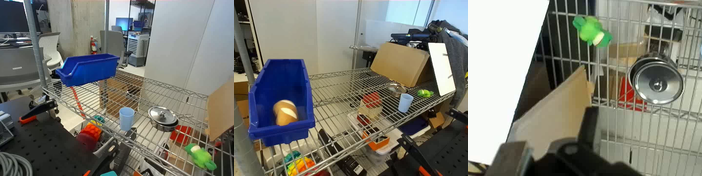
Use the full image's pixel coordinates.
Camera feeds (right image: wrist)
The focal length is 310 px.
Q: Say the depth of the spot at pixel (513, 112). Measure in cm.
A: 53.9
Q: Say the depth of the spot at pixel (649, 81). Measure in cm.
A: 59.6
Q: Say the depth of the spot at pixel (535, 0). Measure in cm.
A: 60.0
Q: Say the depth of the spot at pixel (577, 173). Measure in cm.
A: 10.2
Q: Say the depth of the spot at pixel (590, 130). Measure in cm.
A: 12.9
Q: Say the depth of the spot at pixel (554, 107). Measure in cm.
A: 60.2
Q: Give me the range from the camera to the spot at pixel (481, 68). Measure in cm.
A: 57.5
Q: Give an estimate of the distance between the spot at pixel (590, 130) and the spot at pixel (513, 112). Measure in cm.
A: 42.8
